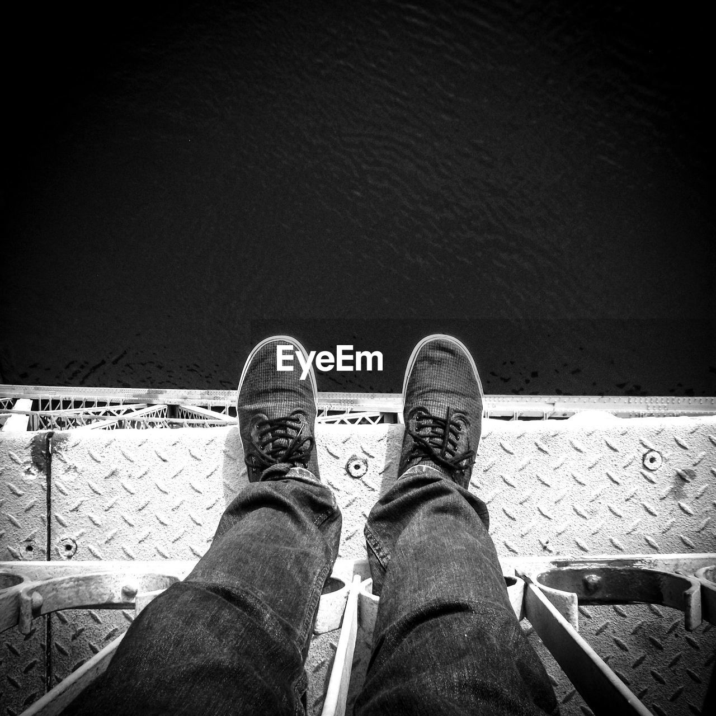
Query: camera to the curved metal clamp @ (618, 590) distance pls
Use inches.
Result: 23.2
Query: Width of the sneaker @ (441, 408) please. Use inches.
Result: 4.3
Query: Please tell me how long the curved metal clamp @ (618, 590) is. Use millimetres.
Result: 182
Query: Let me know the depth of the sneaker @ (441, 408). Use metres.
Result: 0.749
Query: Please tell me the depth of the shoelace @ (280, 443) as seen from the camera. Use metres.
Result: 0.693
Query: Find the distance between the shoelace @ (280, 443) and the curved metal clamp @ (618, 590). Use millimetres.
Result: 425
